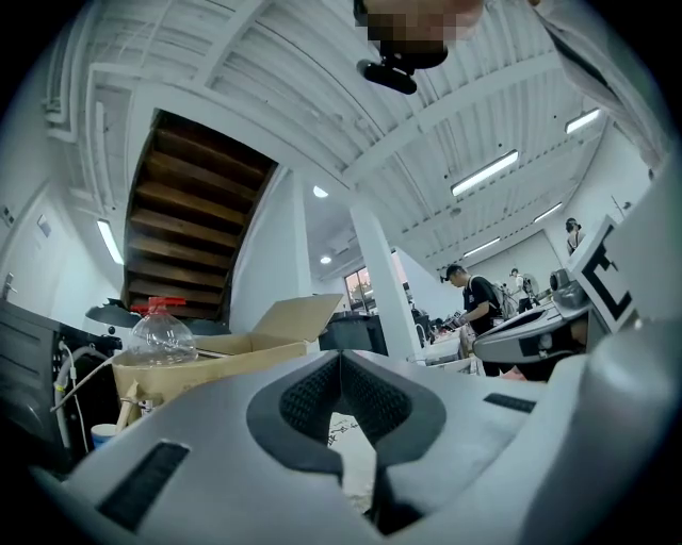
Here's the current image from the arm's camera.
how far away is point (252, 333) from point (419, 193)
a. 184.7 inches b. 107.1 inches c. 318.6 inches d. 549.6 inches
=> b. 107.1 inches
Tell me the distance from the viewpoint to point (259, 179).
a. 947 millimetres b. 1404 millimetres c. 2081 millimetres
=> b. 1404 millimetres
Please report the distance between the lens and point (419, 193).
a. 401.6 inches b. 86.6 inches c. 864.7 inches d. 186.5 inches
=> b. 86.6 inches
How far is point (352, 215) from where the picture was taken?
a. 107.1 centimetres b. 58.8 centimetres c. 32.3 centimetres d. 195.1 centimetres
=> d. 195.1 centimetres
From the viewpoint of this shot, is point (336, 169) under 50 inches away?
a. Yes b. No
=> b. No
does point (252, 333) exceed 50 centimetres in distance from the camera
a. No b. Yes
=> b. Yes
